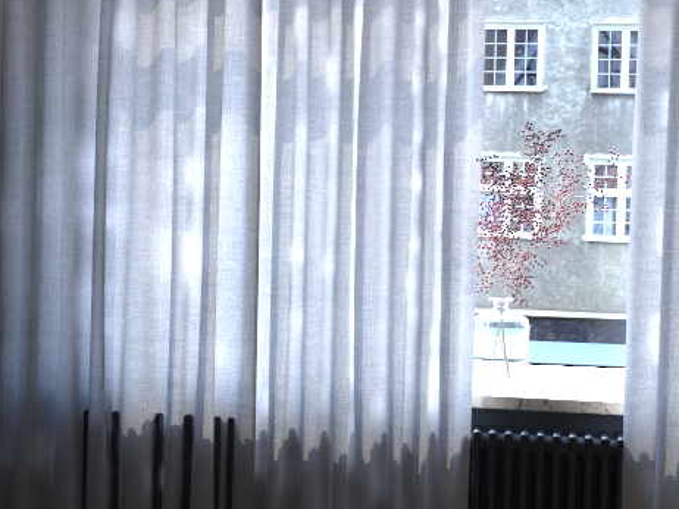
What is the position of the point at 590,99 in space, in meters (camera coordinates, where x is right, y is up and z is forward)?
(0.79, 0.49, 4.15)

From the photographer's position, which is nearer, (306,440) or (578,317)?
(306,440)

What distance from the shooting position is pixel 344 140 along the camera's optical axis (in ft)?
12.6

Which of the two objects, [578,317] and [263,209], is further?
[578,317]

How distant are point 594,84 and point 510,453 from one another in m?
1.20

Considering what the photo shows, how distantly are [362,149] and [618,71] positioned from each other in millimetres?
905

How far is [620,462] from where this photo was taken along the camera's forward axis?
3800mm

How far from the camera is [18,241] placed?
4.02 metres

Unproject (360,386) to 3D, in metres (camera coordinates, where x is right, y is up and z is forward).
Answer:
(0.06, -0.39, 3.84)

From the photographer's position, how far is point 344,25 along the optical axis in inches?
151

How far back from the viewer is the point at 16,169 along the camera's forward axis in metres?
4.06

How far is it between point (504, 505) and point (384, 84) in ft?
4.22

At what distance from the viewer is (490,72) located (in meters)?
4.20

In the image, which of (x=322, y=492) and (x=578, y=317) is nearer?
(x=322, y=492)

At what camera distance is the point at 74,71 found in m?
3.98

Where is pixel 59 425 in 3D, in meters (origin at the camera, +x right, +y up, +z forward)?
(-0.87, -0.53, 4.01)

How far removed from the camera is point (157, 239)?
4.00 m

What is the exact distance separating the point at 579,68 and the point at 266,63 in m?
1.01

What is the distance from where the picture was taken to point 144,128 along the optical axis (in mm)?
3945

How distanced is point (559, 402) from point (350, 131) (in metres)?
1.02

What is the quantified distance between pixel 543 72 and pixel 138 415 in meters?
1.66
